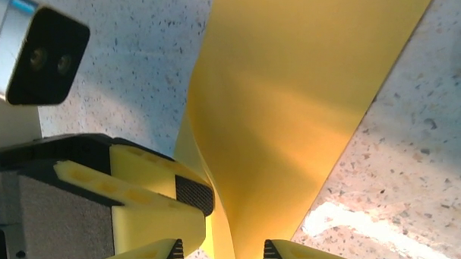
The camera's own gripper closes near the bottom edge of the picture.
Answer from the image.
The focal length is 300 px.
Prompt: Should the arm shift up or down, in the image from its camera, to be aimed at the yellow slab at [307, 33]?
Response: up

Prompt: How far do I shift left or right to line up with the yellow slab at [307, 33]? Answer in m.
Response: right: 0.037 meters

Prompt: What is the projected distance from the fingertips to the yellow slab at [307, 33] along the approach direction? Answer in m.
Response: roughly 0.070 meters

